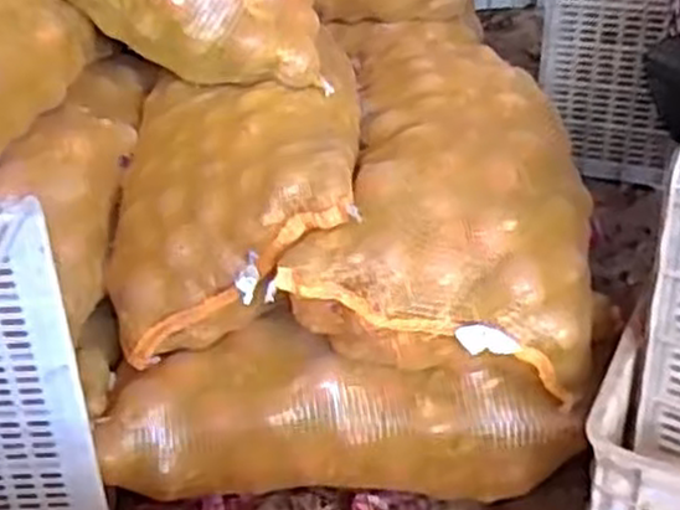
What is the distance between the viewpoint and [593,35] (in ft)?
5.819

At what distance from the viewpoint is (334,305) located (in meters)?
1.062

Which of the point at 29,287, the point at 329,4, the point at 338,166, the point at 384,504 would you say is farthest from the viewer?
the point at 329,4

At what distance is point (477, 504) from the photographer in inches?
47.28

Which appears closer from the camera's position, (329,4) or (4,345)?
(4,345)

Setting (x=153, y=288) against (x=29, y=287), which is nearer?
(x=29, y=287)

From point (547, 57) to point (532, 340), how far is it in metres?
0.895

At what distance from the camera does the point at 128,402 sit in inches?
46.20

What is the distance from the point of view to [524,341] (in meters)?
1.092

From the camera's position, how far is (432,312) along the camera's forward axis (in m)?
1.076

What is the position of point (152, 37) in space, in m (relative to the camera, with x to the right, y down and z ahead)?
(-0.266, -0.308, 1.261)

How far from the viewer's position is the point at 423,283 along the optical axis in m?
1.067

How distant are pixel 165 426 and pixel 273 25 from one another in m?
0.563

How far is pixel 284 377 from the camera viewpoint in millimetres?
1197

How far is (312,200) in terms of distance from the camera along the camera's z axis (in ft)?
3.530

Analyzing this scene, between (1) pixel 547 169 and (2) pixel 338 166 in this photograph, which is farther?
(1) pixel 547 169

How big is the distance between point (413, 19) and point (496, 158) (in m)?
0.610

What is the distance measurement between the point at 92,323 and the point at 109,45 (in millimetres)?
466

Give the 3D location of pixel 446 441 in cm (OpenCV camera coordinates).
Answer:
(12.6, 22.2, 114.3)

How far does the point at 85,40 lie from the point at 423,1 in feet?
2.213

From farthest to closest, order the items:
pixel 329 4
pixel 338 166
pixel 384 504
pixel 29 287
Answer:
pixel 329 4 > pixel 384 504 > pixel 338 166 > pixel 29 287

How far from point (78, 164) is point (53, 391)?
33.7 cm

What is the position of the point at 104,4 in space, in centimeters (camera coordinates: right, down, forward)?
(-32.8, -35.0, 123.3)
